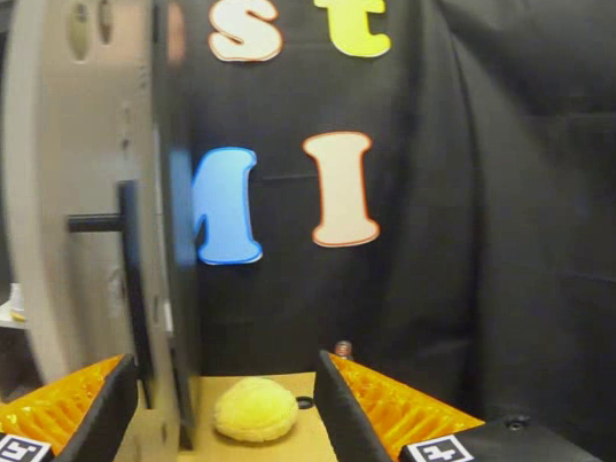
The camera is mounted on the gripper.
Between the surface at [5, 427] and the surface at [229, 229], which is at greater depth? Answer in a sentence. The surface at [229, 229] is more distant.
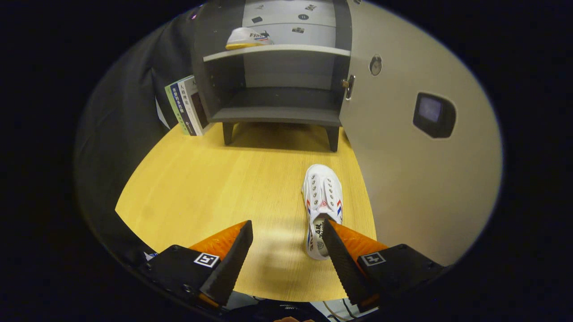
Between the shoe cabinet near [273, 66] and the surface at [367, 205], which is at greater depth? Answer in a sentence. The shoe cabinet near [273, 66] is more distant.
